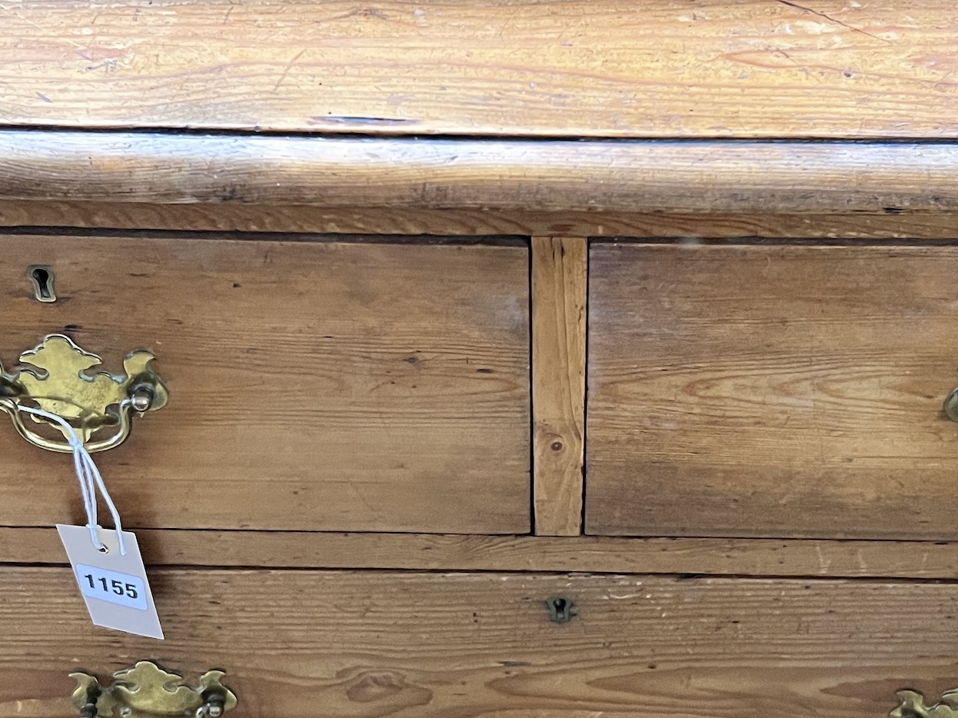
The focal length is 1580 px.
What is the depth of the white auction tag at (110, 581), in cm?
82.0
